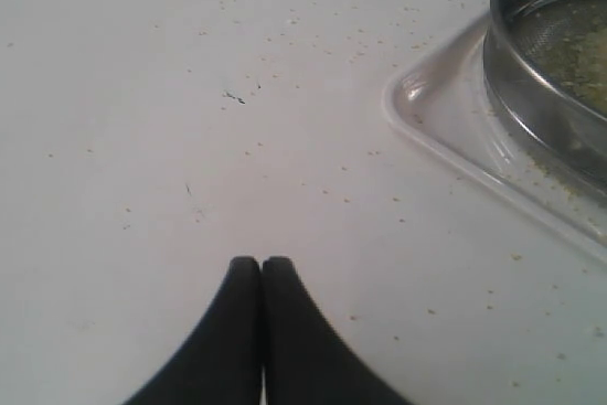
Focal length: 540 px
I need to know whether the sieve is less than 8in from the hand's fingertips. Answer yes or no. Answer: no
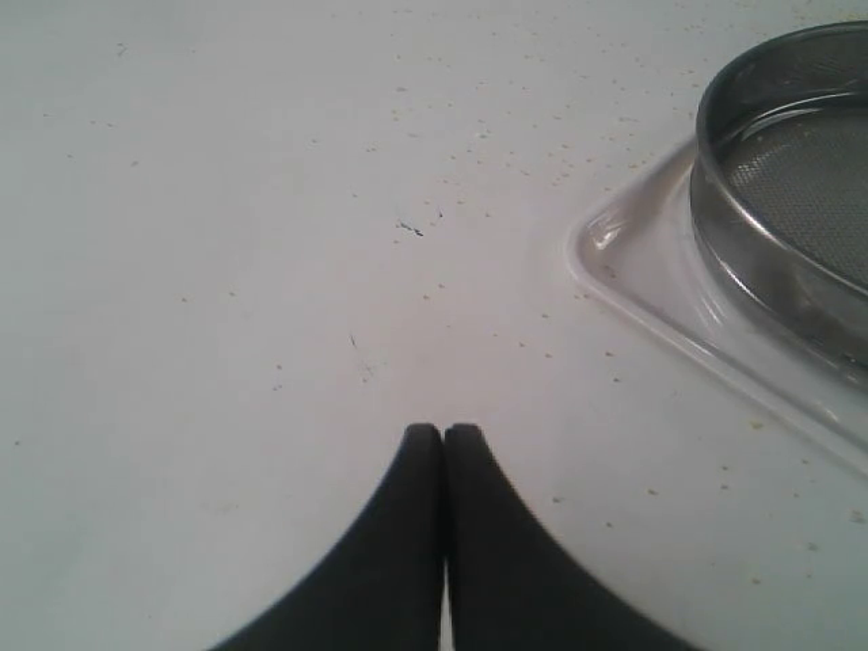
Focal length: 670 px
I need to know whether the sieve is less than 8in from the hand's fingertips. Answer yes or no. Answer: no
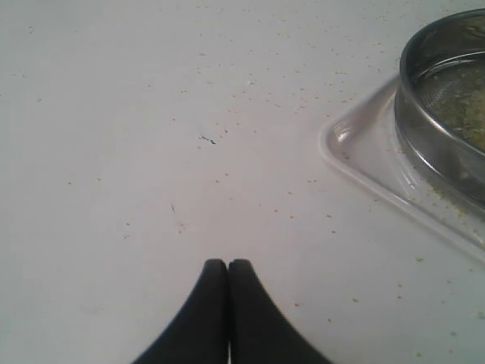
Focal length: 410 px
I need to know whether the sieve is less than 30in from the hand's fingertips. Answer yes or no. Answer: yes
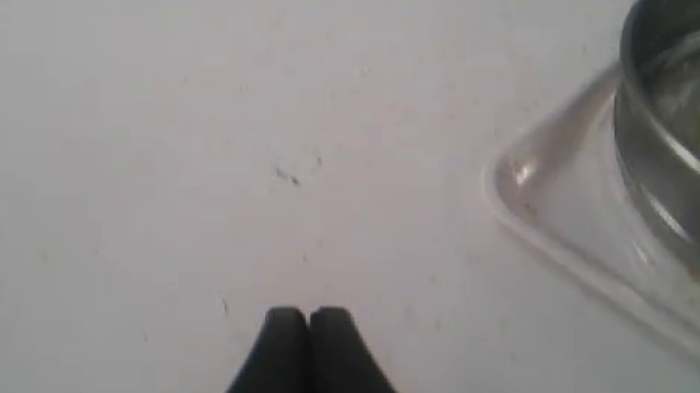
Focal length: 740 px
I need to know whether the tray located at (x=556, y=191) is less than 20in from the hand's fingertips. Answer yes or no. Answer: yes
